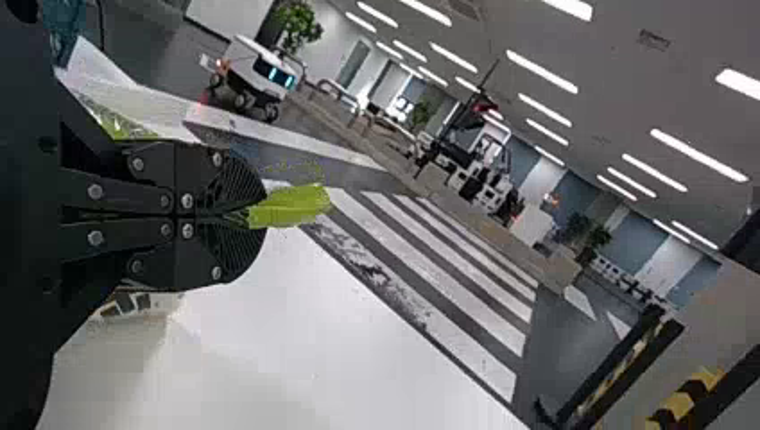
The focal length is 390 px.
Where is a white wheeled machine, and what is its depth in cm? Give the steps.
Location: (255, 72)
Edge pixels: (219, 59), (283, 98)
Size in pixels = √((283 - 219)² + (98 - 59)²) = 75 px
Physical size ≈ 89.7 cm
Distance = focal length · physical size / size in pixels = 390 · 89.7 / 75 = 466.4 cm
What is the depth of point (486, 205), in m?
9.105
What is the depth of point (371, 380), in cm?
40.1
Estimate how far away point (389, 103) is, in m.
11.797
